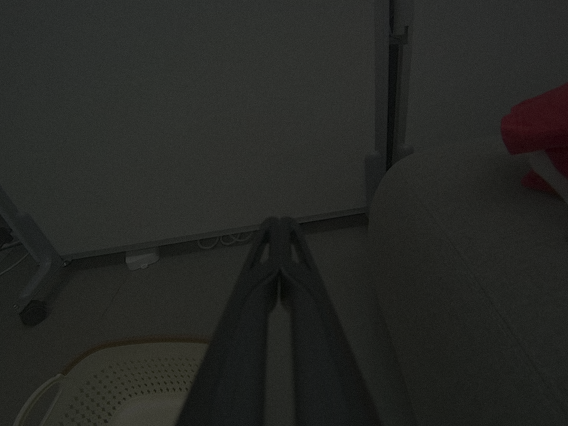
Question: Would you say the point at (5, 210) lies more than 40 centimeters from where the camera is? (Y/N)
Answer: Y

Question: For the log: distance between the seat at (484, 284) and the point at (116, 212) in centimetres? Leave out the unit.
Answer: 82.1

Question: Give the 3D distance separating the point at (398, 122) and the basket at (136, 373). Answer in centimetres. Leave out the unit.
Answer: 74.5

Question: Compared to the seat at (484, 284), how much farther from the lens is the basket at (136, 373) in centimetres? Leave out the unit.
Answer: 25.8

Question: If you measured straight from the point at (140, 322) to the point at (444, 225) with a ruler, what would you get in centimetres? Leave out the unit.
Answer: 69.2

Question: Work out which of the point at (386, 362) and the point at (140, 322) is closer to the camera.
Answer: point at (386, 362)

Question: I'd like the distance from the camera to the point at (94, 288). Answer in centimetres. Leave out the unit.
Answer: 82.2

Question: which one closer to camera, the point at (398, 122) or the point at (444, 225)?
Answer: point at (444, 225)

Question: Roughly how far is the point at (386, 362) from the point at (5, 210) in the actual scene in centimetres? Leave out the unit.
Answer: 99.8

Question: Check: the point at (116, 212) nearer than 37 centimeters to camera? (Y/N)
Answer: N

